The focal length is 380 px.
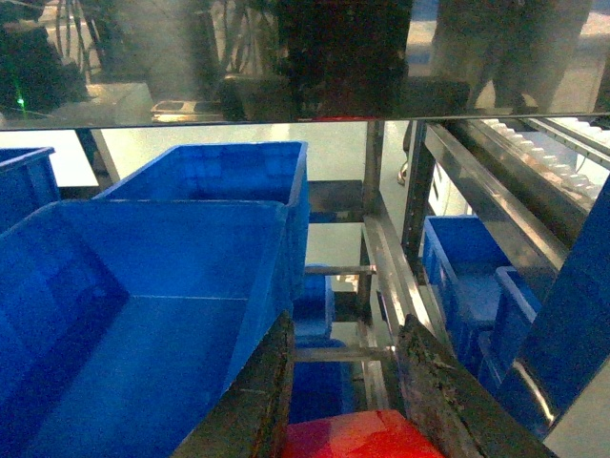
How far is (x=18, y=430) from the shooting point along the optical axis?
41.3 cm

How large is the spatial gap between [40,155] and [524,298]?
3.487 ft

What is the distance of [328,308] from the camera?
102.0 cm

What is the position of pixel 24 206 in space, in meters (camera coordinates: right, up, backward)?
(-0.651, 0.072, -0.856)

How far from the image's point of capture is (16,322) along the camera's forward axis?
0.449 meters

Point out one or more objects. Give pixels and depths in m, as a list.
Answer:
- red block (357,435): 0.084 m
- steel rail (390,258): 0.732 m
- big blue bin (277,239): 0.428 m

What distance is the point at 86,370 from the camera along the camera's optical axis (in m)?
0.475

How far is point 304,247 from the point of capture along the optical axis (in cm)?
69.2

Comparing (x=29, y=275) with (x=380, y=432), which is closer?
(x=380, y=432)

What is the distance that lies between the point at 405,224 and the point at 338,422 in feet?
2.935

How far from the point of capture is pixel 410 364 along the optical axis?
0.087m

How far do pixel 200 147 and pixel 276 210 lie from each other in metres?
0.523

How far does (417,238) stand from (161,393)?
71.2cm

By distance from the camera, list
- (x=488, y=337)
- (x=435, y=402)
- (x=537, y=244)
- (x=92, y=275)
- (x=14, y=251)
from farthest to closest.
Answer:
(x=488, y=337)
(x=92, y=275)
(x=14, y=251)
(x=537, y=244)
(x=435, y=402)

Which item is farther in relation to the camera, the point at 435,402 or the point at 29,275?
the point at 29,275

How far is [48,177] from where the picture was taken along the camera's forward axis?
92.5 centimetres

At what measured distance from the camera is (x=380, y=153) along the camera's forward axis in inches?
34.73

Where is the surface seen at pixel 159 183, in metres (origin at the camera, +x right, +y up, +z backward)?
(-0.323, 0.115, -0.805)
